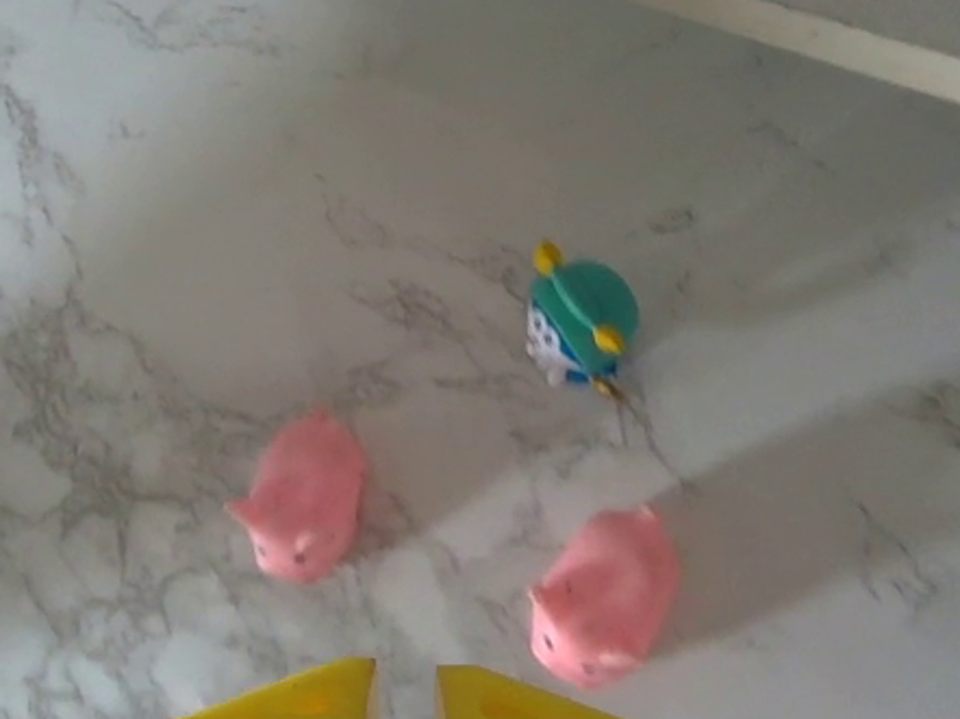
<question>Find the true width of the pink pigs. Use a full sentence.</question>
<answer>The true width of the pink pigs is 3.3 cm.</answer>
